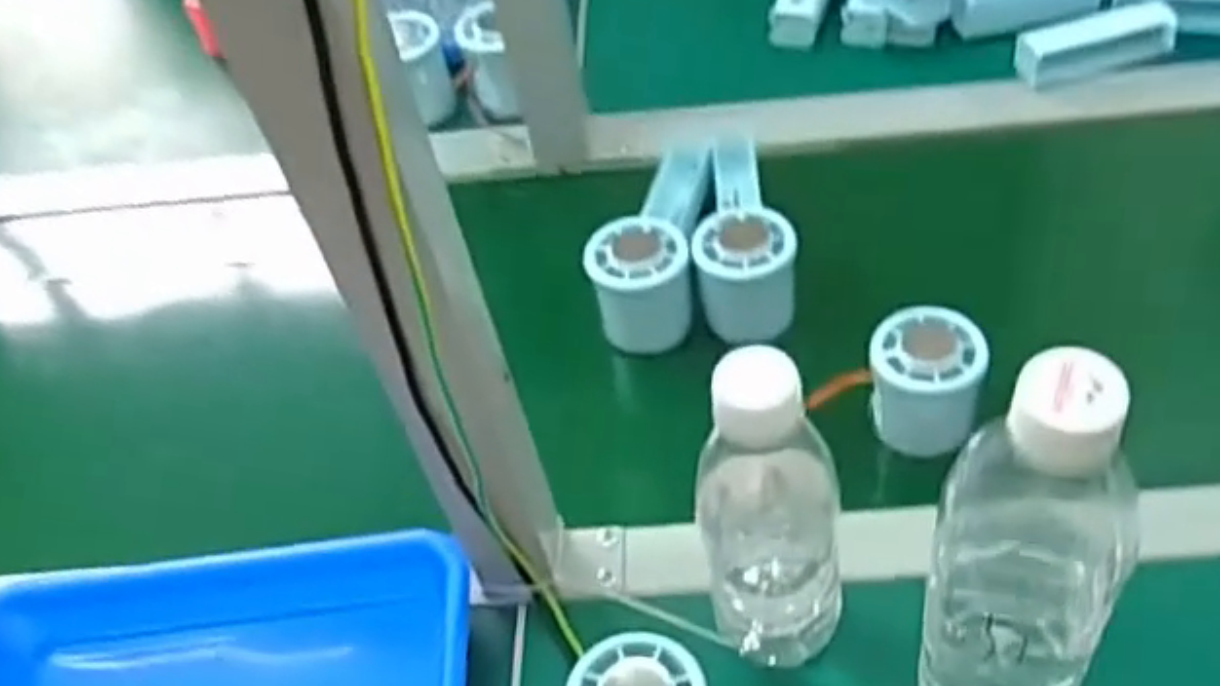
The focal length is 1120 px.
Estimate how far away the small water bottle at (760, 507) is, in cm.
47.9
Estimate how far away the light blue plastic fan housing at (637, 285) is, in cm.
65.3
